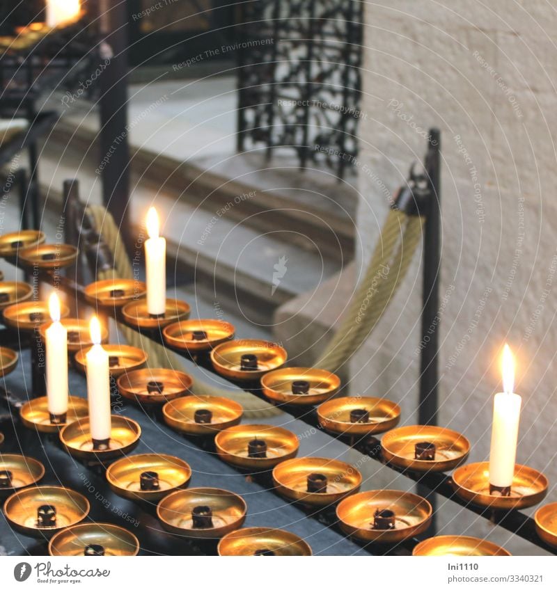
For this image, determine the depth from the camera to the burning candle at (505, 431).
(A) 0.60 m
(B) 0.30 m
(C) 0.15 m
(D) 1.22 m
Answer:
(D)
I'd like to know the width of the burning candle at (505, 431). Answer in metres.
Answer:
0.02 m.
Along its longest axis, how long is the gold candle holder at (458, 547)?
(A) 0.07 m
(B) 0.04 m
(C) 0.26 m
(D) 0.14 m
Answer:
(A)
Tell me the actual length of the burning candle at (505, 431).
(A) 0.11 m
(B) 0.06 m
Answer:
(A)
